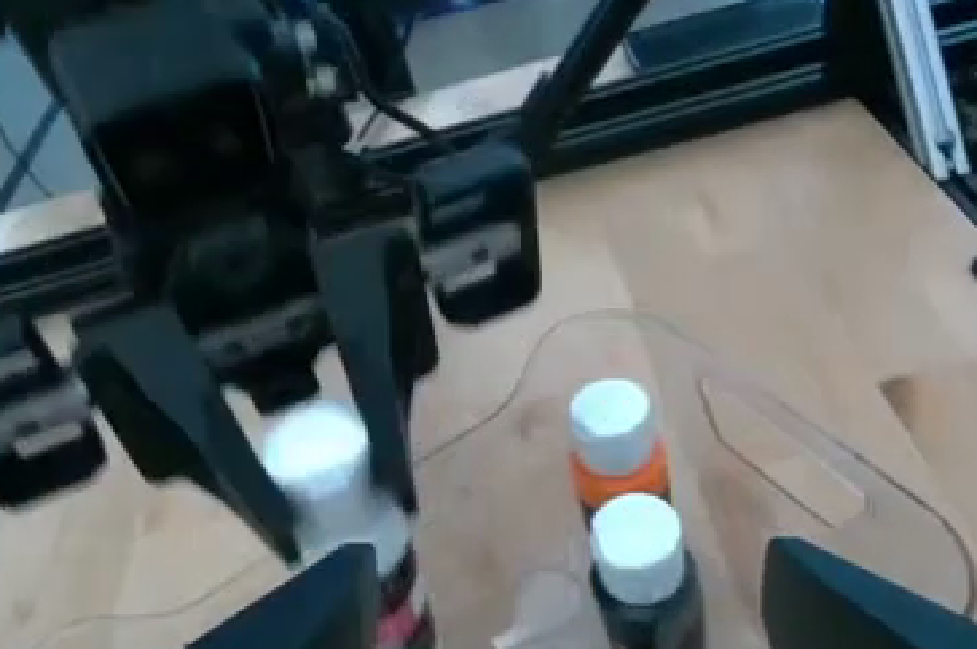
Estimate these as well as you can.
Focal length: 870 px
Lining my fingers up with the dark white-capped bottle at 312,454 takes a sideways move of 5 cm left.
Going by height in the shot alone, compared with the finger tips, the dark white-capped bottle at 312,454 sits higher.
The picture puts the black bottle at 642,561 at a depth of 25 cm.
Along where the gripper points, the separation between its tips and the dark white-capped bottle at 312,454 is 10 cm.
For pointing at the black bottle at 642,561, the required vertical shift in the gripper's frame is down.
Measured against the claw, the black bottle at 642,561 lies right.
